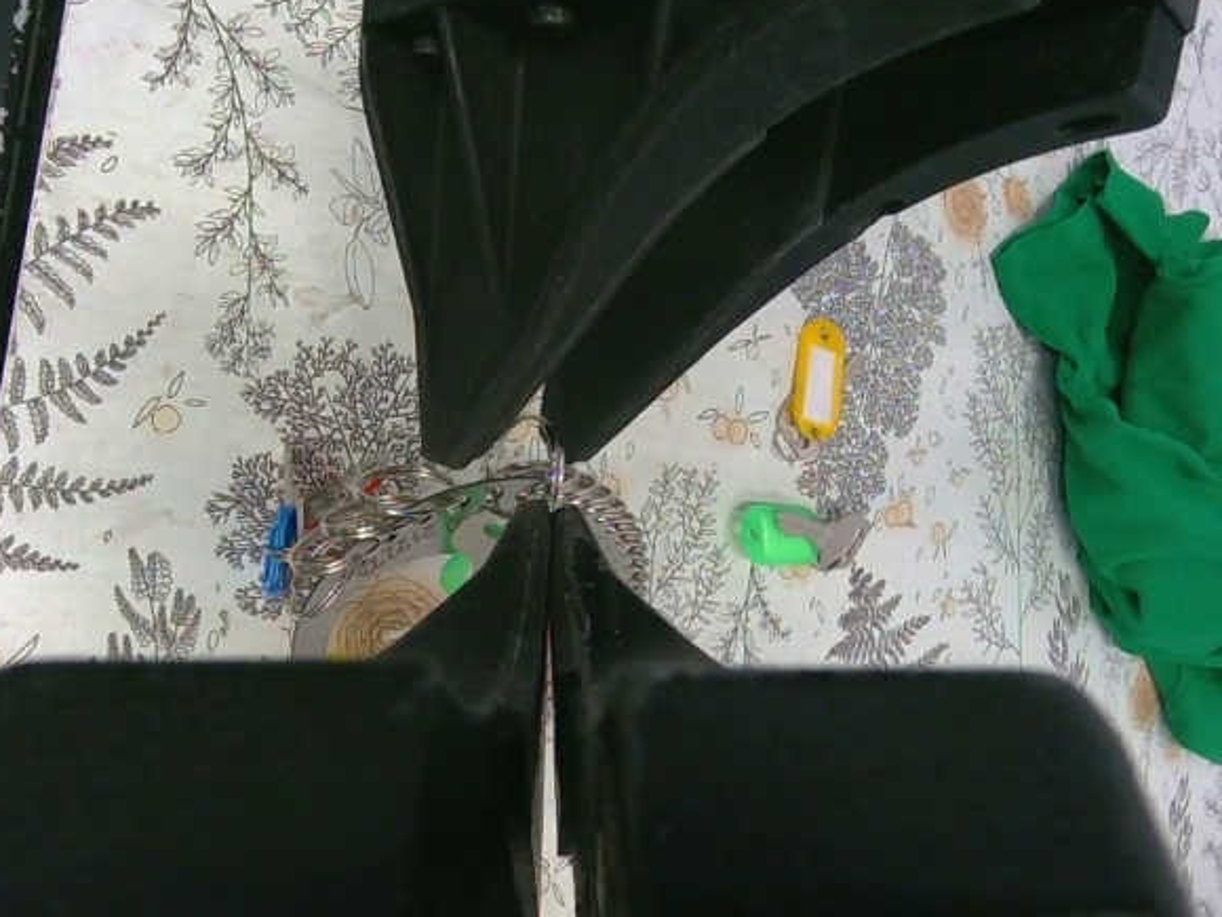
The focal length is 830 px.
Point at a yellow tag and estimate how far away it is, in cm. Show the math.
Position in the image: (822, 357)
Opposite edges: (813, 439), (825, 320)
Size in the image = √((825 - 813)² + (439 - 320)²) = 120 px
Real size ≈ 4.8 cm
Distance = focal length · real size / size in the image = 830 · 4.8 / 120 = 33.2 cm
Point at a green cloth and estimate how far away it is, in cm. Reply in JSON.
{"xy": [1111, 279], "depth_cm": 38.6}
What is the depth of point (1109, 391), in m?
0.387
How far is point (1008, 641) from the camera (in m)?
0.376
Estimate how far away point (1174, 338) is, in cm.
36.5
